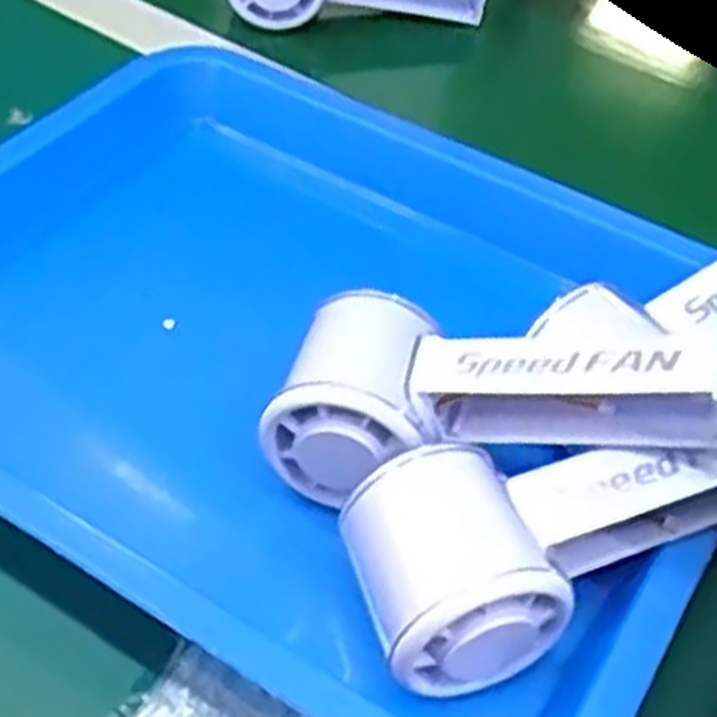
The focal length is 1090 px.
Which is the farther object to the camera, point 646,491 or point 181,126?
point 181,126

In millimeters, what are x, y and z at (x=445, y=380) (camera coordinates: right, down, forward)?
(29, 7, 363)

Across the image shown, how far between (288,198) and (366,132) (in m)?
0.058

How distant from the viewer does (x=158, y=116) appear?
20.65 inches

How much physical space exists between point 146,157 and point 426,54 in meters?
0.241

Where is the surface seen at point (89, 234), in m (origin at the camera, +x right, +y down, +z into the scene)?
(-0.126, -0.058, 0.511)

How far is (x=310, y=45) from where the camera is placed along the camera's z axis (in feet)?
2.197

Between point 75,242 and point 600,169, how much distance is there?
1.099 m

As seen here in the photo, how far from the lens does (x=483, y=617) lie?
1.021ft

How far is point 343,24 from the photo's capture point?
669 mm

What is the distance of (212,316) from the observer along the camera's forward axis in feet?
1.867

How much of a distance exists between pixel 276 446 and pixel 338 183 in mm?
250

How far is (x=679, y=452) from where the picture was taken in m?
0.350

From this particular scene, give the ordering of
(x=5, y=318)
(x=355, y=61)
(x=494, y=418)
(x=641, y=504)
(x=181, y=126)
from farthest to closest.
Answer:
(x=355, y=61)
(x=181, y=126)
(x=5, y=318)
(x=494, y=418)
(x=641, y=504)

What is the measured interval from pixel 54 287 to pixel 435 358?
21.5 cm

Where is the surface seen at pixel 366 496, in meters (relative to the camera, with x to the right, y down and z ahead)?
(0.002, 0.043, 0.342)

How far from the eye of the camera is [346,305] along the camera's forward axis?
39.6 centimetres

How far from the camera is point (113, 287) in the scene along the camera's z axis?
0.530 m

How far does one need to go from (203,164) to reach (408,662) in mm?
310

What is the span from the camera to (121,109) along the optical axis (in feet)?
1.671

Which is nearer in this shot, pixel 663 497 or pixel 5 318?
pixel 663 497

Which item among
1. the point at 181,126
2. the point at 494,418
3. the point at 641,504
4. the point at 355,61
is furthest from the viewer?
the point at 355,61

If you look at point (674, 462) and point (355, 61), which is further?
point (355, 61)
